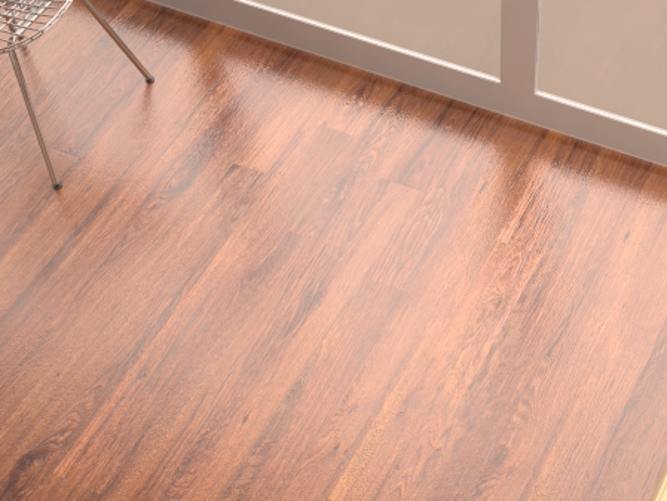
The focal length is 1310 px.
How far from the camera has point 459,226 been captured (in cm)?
335

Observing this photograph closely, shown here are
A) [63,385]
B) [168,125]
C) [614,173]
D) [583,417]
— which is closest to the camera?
[583,417]

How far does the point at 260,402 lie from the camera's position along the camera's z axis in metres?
3.06

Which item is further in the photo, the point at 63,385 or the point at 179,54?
the point at 179,54

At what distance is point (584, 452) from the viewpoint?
2891 mm

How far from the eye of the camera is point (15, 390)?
315cm

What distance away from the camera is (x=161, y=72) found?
12.5 ft

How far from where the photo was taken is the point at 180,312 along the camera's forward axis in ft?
10.7

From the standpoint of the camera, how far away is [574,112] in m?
3.43

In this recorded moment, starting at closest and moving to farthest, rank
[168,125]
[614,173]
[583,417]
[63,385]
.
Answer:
[583,417], [63,385], [614,173], [168,125]

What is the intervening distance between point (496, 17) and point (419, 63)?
32 cm

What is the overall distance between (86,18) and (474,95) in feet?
3.95

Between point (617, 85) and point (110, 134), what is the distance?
138 centimetres

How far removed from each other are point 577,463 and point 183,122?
1.49m

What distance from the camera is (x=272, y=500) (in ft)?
9.48

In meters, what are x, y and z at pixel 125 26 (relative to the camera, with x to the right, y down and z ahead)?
(-0.60, -0.65, 3.96)

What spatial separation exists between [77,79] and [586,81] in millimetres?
1445

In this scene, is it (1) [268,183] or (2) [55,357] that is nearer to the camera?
(2) [55,357]

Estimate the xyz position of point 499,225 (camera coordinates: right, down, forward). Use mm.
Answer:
(426, -65, 3343)

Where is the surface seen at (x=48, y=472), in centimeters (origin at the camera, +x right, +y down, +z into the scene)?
(-64, 50, 299)

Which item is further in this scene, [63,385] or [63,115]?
[63,115]

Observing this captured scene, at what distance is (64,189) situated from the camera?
3553mm

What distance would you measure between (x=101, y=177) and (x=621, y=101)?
4.53ft
